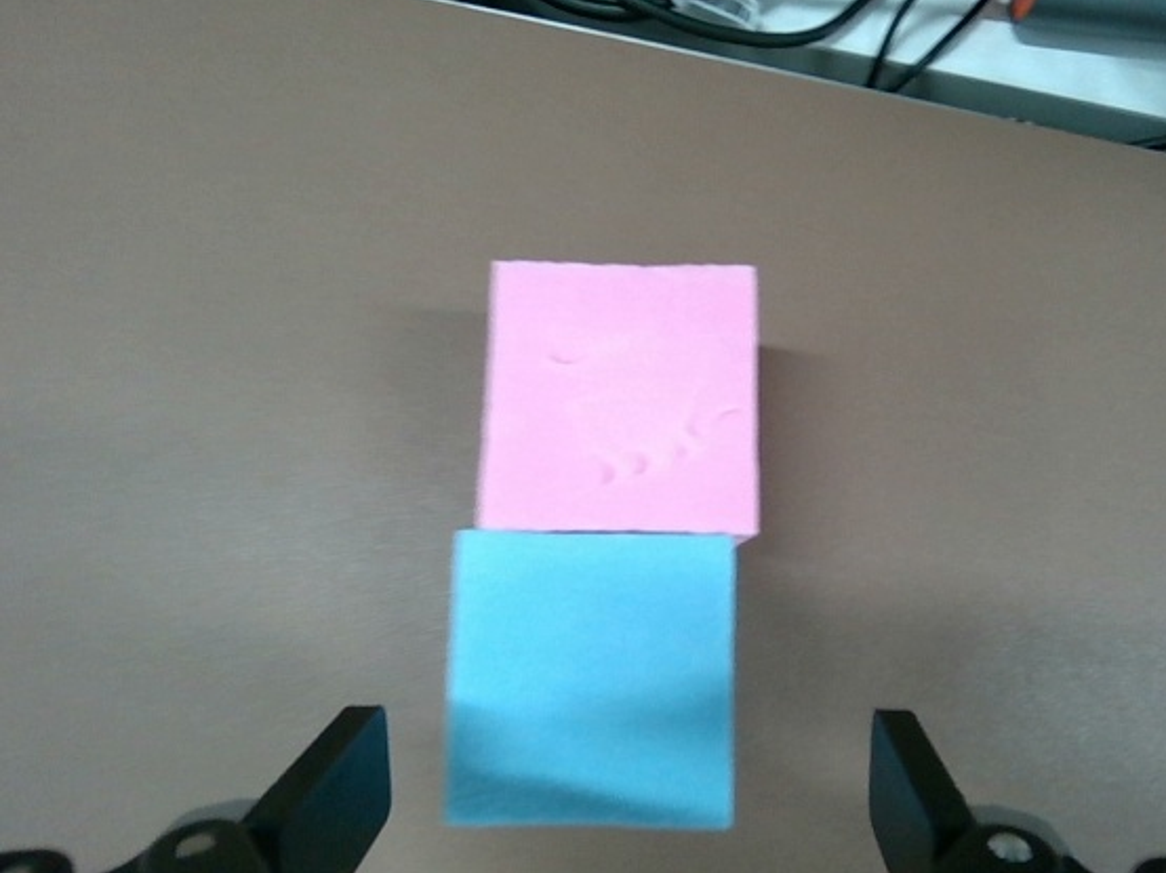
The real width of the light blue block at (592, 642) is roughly 58mm.
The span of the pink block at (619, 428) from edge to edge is 61mm.
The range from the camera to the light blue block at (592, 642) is 169mm.
